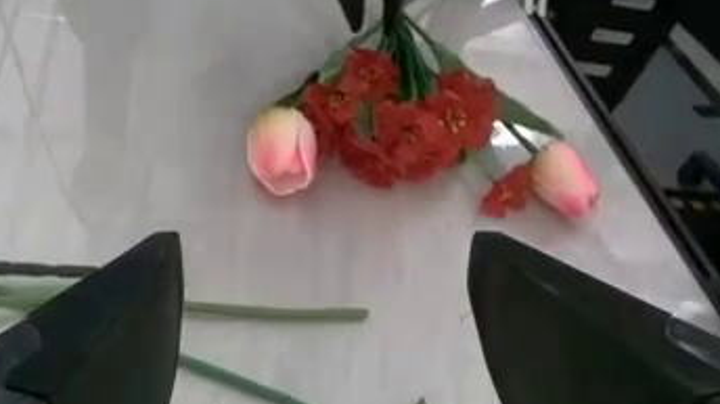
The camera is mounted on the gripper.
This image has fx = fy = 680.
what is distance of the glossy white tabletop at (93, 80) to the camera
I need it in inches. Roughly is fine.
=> 15 in
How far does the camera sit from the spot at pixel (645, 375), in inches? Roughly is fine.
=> 3 in
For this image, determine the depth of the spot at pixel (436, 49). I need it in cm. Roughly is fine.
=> 47 cm
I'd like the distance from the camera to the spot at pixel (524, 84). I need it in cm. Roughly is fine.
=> 50 cm
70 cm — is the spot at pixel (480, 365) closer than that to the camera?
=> Yes
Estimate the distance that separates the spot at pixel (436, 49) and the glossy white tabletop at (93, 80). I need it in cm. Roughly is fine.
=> 23 cm
